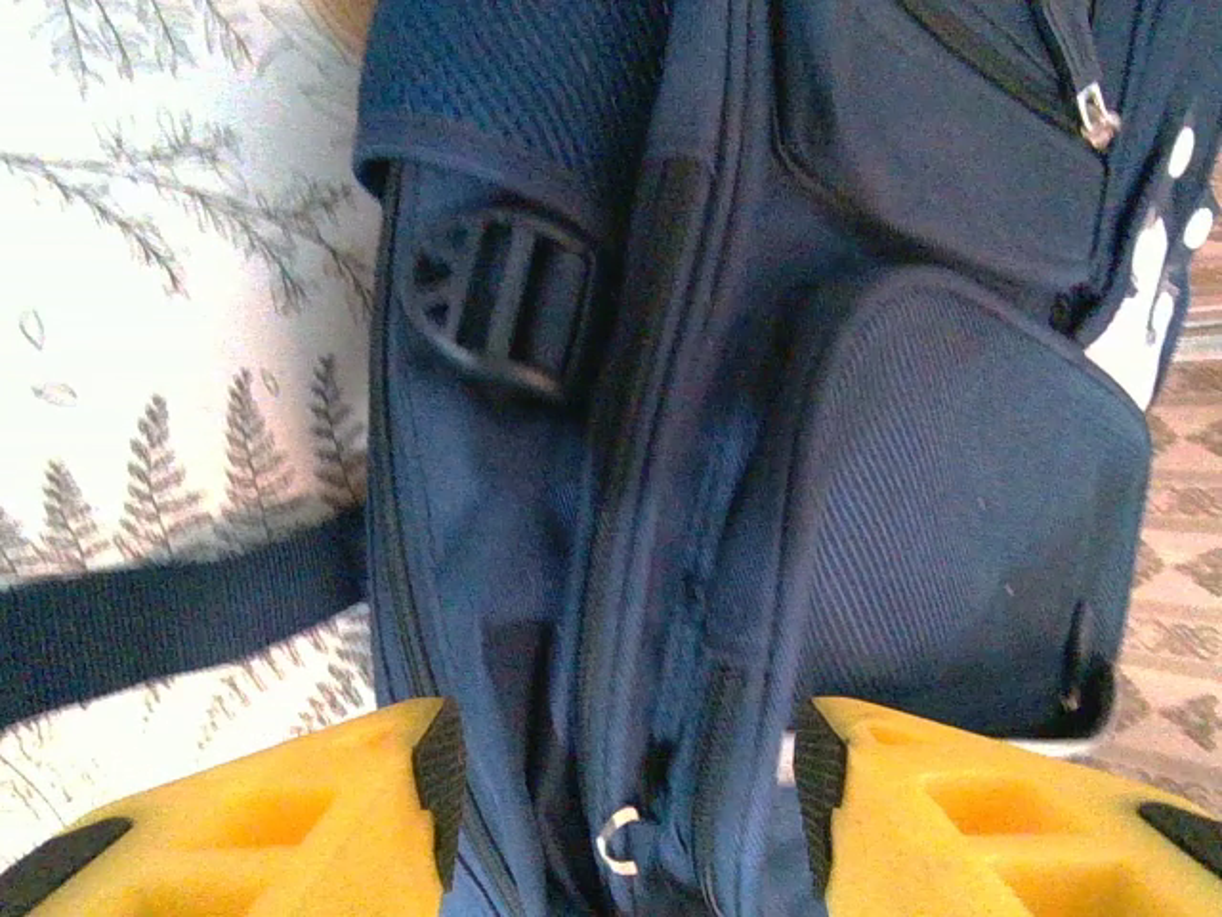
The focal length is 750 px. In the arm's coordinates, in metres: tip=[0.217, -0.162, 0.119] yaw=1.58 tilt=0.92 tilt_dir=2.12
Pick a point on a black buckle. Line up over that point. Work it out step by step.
Black buckle: at (495, 297)
Where the gripper would land: (284, 611)
Error right in the image ≈ 0.013 m
Error up in the image ≈ 0.062 m
Image right, in the arm's axes = (cos(yaw), sin(yaw)) = (cos(1.58), sin(1.58)) = (-0.009, 1.000)
Image up, in the arm's axes = (-sin(yaw), cos(yaw)) = (-1.000, -0.009)
Move = error right · image right + error up · image up = 0.013 · (-0.009, 1.000) + 0.062 · (-1.000, -0.009) = (-0.062, 0.012) m
New position = tip + move = (0.217, -0.162) + (-0.062, 0.012) = (0.155, -0.150) m
Distance to move = √((-0.062)² + 0.012²) = 0.063 m
Lined up before the move (within 0.02 m)? 0.063 ≥ 0.02, so no
